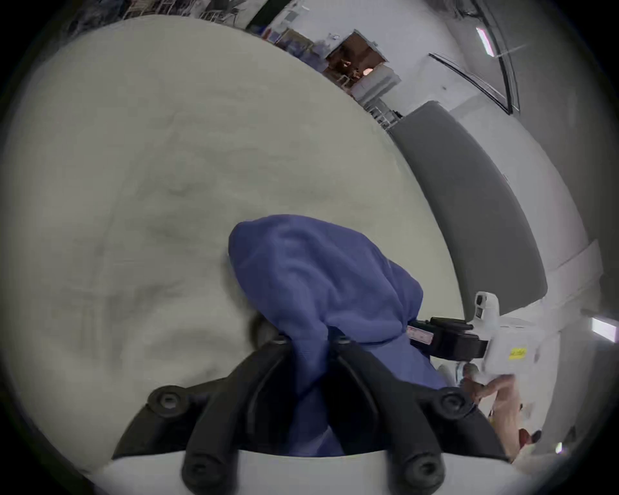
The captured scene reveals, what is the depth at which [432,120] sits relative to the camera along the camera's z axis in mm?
947

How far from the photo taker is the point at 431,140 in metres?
0.98
